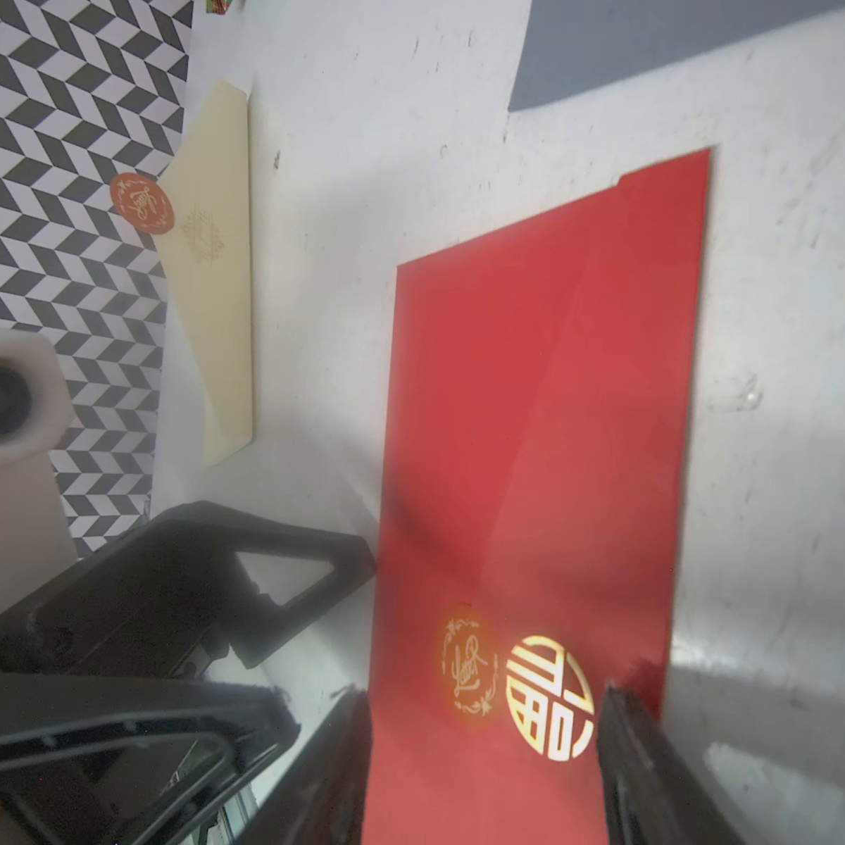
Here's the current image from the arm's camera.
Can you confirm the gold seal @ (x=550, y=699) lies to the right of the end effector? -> Yes.
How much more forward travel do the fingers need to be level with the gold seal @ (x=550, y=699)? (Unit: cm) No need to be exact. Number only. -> 1
